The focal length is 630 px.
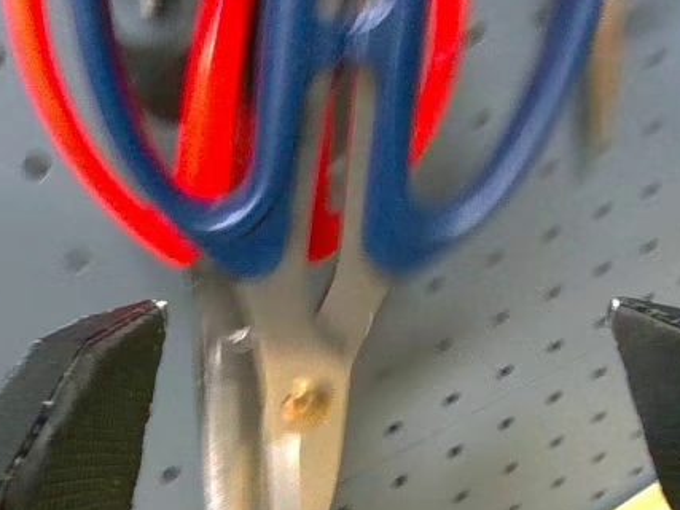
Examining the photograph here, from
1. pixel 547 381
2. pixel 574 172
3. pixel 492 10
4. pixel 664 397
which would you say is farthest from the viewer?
pixel 547 381

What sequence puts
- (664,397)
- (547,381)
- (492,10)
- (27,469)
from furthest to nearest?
(547,381) → (492,10) → (664,397) → (27,469)

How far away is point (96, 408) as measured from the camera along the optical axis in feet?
0.239

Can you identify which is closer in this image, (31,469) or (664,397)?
(31,469)

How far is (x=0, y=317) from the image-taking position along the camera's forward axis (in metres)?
0.154

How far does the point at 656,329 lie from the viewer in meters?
0.091

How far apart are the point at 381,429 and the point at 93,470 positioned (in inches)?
6.54

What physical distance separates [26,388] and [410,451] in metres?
0.190

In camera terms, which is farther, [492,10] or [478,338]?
[478,338]

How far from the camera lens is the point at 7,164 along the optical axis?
0.140m

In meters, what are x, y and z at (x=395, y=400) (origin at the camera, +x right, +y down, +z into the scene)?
(0.020, 0.053, 0.225)

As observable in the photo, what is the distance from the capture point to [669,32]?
0.209 m

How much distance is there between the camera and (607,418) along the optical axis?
27.6 cm

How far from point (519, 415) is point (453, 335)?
0.059 metres

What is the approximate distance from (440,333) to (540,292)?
0.042m

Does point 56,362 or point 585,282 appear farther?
point 585,282

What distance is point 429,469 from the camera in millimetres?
245

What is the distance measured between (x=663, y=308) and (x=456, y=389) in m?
0.144

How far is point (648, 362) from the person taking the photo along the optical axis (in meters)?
0.094

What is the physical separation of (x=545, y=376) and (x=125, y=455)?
0.664 ft

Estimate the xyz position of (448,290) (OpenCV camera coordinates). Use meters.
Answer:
(0.036, 0.012, 0.212)

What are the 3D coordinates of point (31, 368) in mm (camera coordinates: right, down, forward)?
(-36, 13, 72)

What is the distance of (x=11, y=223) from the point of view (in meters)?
0.146
